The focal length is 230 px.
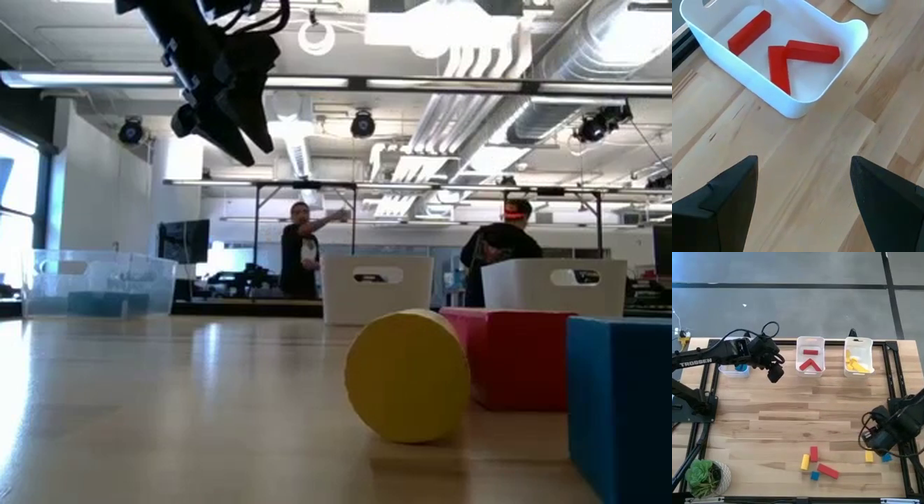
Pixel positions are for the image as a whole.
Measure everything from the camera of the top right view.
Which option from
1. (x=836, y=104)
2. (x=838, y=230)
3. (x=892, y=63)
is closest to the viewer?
(x=838, y=230)

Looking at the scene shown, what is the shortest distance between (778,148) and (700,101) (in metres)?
0.12

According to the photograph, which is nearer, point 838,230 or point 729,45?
point 838,230

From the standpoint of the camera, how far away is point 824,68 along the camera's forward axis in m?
0.34

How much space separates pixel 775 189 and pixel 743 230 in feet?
0.69

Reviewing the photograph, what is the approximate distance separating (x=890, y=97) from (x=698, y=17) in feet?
0.96

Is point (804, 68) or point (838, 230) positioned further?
point (804, 68)

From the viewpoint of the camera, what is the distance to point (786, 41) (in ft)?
1.14

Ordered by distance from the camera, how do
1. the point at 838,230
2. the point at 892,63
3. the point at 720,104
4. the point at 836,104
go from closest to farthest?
the point at 838,230 → the point at 720,104 → the point at 836,104 → the point at 892,63

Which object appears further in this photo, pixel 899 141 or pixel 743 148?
pixel 899 141

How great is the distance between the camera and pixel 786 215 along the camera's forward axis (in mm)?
279

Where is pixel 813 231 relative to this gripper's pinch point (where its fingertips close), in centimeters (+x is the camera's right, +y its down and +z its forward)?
(1.3, 11.0, 16.8)

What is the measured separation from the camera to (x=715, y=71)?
322 mm

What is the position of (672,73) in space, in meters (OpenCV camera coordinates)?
(-0.177, -0.075, 0.312)

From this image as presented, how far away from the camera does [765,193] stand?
0.28 m

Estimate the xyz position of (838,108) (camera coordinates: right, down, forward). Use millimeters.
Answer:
(57, -25, 330)

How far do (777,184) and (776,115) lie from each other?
93mm

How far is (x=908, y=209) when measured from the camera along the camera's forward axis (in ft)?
0.22

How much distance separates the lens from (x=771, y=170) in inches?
11.53

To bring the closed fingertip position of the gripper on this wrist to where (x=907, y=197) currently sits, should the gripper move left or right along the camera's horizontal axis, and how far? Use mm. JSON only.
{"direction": "right", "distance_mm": 28}

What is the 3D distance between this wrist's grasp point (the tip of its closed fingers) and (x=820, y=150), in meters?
0.20

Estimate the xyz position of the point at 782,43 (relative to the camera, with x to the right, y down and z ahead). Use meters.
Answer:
(-0.024, -0.125, 0.344)

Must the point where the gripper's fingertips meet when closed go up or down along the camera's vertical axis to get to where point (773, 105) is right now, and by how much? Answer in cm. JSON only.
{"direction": "up", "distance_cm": 4.8}

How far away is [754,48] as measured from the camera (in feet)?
1.10

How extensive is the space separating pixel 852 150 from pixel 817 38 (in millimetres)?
175

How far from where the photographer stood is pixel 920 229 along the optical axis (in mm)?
62

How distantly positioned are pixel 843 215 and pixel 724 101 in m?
0.22
